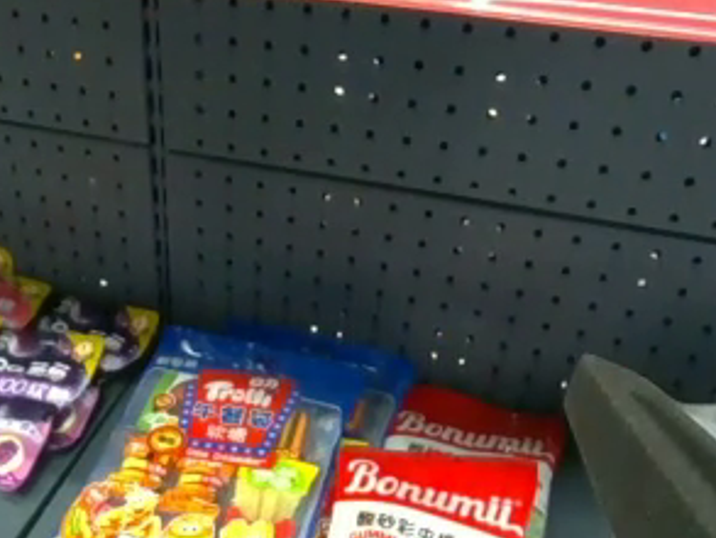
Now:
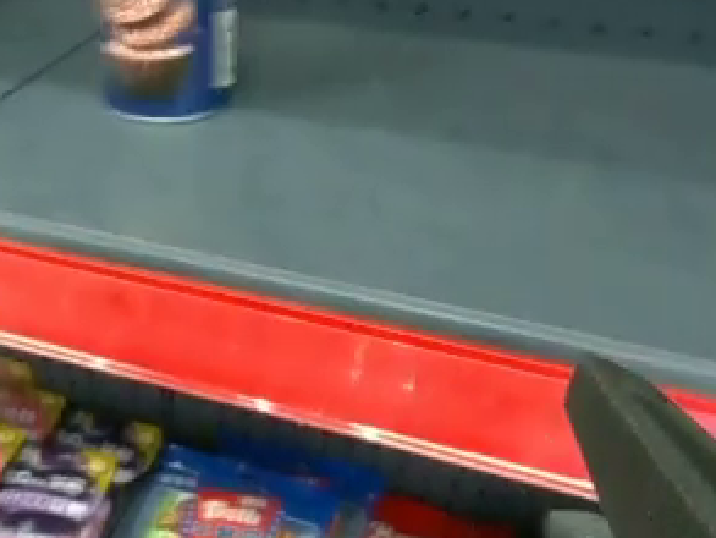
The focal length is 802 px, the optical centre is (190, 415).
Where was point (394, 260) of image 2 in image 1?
out of view
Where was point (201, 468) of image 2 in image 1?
[203, 349]
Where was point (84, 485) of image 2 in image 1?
[67, 370]
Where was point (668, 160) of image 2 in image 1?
out of view
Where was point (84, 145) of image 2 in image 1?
out of view
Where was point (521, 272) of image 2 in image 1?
out of view
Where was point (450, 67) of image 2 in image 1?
out of view
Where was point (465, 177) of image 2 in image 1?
out of view
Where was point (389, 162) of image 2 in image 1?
out of view
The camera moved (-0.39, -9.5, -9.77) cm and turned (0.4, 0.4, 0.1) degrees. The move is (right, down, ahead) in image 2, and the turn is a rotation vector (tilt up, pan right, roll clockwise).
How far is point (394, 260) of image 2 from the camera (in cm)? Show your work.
In image 1: out of view, so can't triangulate
Estimated depth ~ 28.4 cm
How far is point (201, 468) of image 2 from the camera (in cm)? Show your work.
In image 1: (203, 349)
Lens distortion: small
Without the rotation = (203, 349) rotated by (-0.4, -0.4, -0.1) degrees = (197, 355)
Shift in y = 355 - 468 = -113 px
Pixels from centre = 355 - 415 = -60 px
Depth = (focal length * move down - pixels from centre * move ahead) / shift = (802 * (-9.5) - (-60) * (-9.77)) / (-113) = (-7619 - 586.2) / (-113) = -8205.2 / (-113) = 72.6 cm
